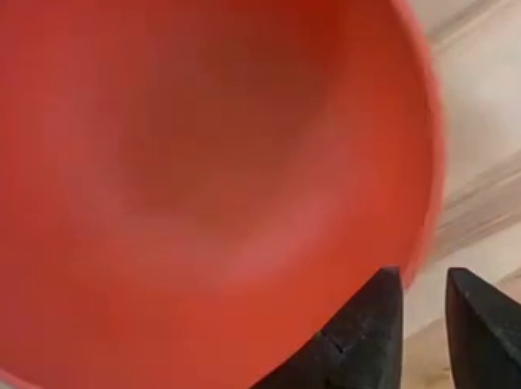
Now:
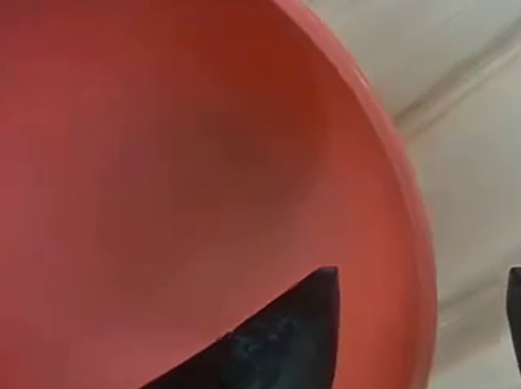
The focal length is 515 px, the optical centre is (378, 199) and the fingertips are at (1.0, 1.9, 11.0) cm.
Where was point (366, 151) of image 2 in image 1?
[393, 68]
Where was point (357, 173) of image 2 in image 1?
[379, 87]
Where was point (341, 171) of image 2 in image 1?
[362, 87]
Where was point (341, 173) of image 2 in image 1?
[362, 88]
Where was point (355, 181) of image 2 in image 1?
[378, 94]
